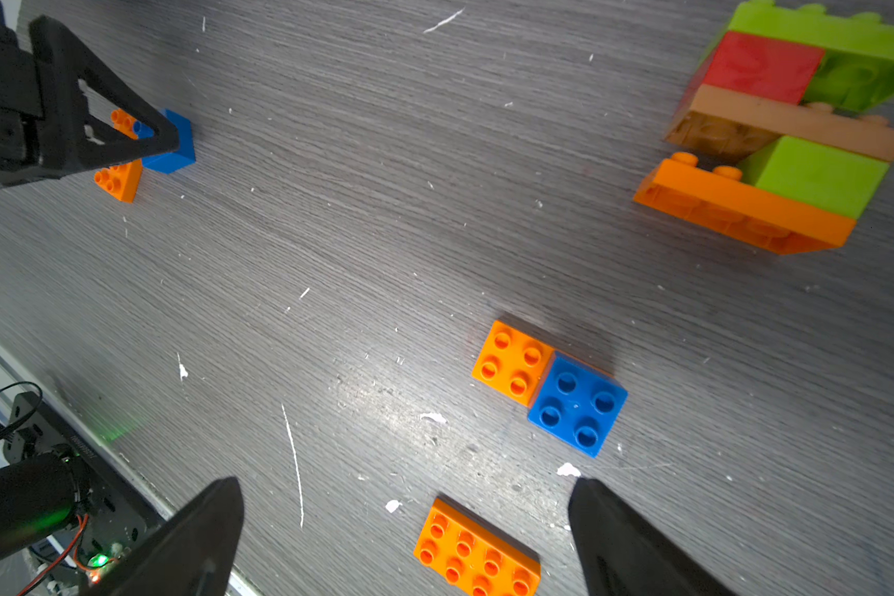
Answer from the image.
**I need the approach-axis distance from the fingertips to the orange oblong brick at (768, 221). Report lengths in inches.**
2.6

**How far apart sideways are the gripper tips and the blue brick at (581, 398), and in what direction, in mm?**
right by 72

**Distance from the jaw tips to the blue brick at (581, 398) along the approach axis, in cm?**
5.6

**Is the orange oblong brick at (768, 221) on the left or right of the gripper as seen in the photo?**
right

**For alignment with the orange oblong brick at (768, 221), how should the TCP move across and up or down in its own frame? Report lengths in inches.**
right by 5.1, up by 2.1

